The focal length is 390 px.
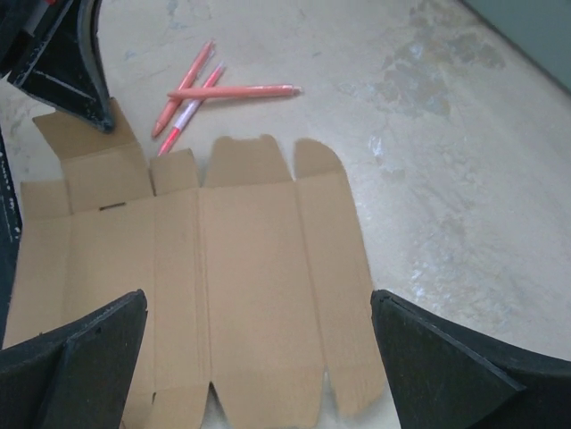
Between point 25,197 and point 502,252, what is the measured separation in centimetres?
46.4

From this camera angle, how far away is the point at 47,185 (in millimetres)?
396

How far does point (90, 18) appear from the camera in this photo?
0.947 feet

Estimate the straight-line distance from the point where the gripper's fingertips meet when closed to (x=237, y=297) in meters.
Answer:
0.196

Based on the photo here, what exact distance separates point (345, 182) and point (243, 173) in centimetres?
10.1

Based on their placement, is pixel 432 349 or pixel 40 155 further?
pixel 40 155

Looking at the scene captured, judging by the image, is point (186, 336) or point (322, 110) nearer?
point (186, 336)

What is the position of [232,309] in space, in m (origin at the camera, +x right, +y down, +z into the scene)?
(-0.046, 0.082, 0.332)

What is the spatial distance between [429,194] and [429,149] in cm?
4.8

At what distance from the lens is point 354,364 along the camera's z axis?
30.7 cm

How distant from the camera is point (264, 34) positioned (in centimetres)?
46.8

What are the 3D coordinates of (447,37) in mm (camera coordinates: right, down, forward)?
(178, -196, 437)

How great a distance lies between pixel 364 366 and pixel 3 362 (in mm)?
276

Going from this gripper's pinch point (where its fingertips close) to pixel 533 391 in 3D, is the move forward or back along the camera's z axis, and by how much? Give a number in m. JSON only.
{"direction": "back", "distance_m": 0.086}

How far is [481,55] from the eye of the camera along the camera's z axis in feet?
1.383

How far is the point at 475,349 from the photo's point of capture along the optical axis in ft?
0.277

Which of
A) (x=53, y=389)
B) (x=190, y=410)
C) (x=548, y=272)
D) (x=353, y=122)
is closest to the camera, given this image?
(x=53, y=389)

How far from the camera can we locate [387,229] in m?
0.351

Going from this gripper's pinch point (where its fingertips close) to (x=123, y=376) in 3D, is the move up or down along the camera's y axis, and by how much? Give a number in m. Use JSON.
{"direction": "down", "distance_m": 0.023}

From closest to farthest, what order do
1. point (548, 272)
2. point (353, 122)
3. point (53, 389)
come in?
1. point (53, 389)
2. point (548, 272)
3. point (353, 122)

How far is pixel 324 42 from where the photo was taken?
452 millimetres

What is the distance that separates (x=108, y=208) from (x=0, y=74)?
0.149 meters

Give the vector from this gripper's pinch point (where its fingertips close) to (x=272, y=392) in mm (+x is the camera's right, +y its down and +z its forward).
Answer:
(0, 112, 155)

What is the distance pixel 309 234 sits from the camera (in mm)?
355

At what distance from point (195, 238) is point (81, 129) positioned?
14.8 centimetres

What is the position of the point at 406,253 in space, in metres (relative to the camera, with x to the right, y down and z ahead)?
(0.104, 0.034, 0.340)
